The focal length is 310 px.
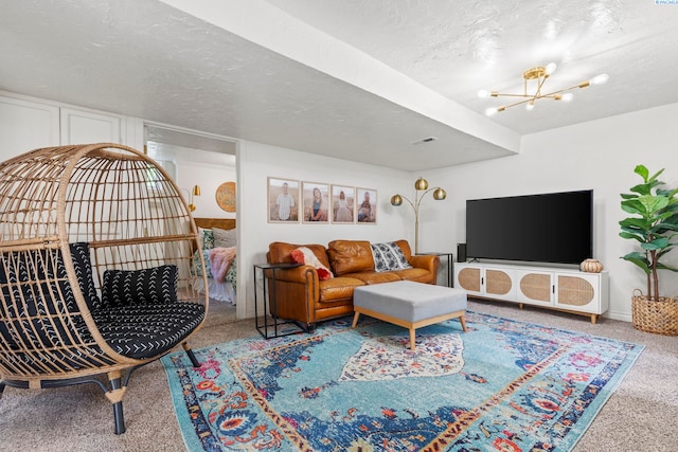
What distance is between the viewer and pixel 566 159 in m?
4.00

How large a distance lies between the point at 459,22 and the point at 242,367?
2874 mm

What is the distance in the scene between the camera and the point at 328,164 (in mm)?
4680

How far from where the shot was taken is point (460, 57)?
2.43 metres

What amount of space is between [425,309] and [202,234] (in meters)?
4.21

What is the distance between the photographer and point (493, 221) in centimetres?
451

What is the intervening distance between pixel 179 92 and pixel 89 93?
0.75 metres

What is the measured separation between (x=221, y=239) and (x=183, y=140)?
2.15 m

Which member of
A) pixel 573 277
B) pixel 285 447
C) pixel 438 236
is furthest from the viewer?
pixel 438 236

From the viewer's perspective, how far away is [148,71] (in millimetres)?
2166

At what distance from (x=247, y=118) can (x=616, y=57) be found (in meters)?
3.15

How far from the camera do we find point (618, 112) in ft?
11.6

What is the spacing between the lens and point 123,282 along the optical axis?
2.39 m

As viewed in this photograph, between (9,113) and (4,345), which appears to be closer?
(4,345)

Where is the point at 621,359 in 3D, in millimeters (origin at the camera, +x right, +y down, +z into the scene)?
(2239, 1059, 2453)

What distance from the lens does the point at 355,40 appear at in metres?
2.22

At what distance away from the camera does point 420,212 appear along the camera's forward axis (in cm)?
575

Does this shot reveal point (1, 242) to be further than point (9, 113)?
No

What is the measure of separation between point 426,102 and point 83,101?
3069 millimetres

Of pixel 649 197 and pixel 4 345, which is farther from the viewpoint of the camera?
pixel 649 197

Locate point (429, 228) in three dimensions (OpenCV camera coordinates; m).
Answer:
(1.63, 0.04, 5.58)

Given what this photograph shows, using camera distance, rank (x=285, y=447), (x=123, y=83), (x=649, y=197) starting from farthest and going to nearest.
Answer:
(x=649, y=197) → (x=123, y=83) → (x=285, y=447)

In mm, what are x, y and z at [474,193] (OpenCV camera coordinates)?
(2173, -528, 4977)
